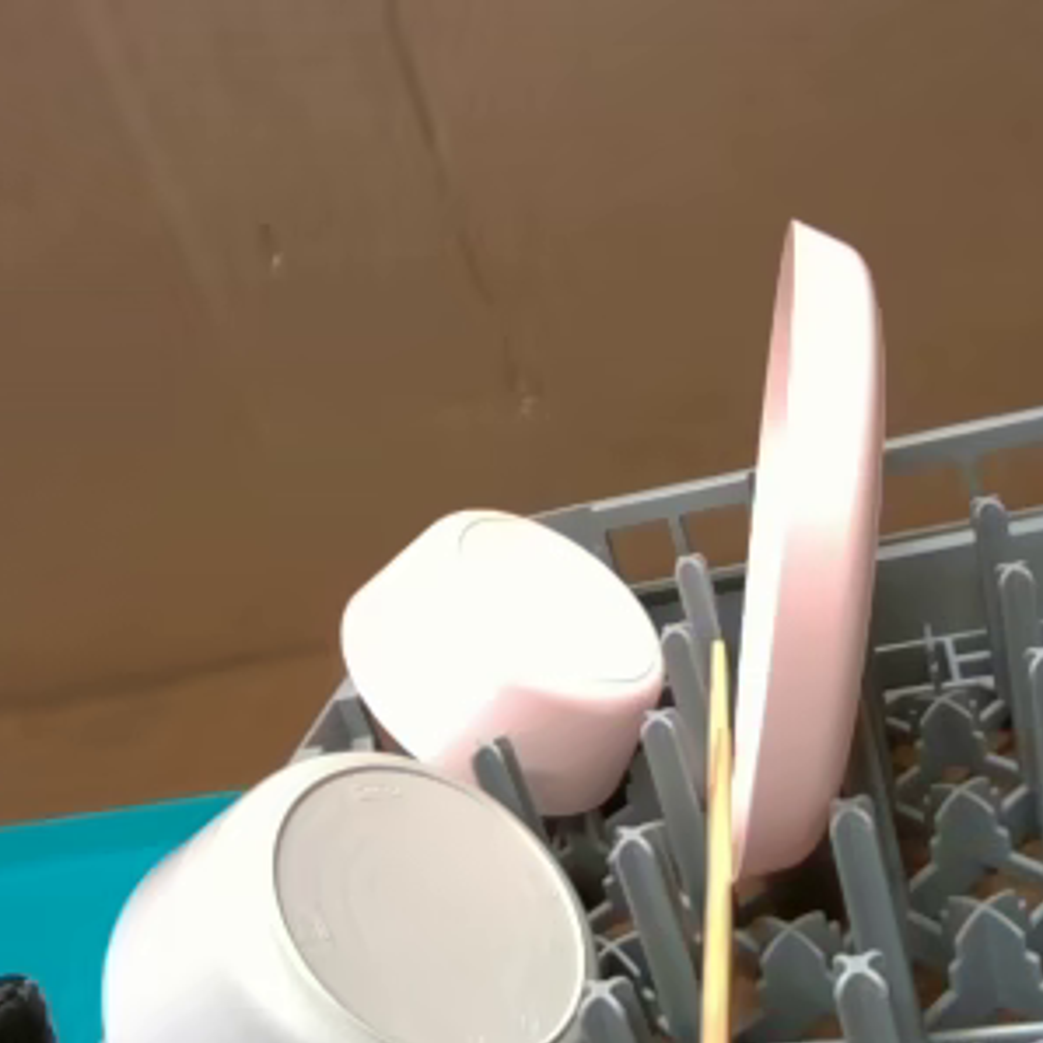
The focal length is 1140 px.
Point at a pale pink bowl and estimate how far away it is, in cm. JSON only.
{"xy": [810, 554], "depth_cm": 23.8}
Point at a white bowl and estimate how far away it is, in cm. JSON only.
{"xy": [351, 939], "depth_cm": 24.1}
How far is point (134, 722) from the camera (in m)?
0.688
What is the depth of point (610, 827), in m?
0.413
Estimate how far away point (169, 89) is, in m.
0.557
